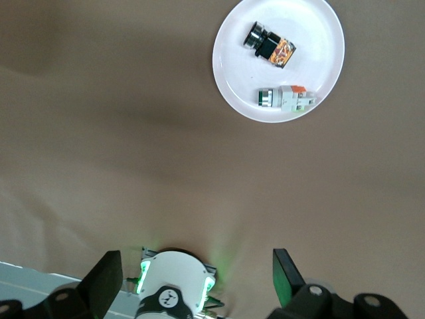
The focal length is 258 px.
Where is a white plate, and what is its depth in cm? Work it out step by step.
Position in the image: (322, 37)
Edges: (212, 61), (343, 61)
Size in the image = 343 − 212 = 131 px
Physical size ≈ 18.8 cm
Depth = focal length × physical size ÷ size in the image = 258 × 18.8 ÷ 131 = 37.0 cm
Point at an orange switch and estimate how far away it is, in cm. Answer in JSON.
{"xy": [271, 45], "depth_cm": 34.8}
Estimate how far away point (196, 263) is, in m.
0.61
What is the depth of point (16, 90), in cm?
46.3
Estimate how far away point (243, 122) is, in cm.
43.5
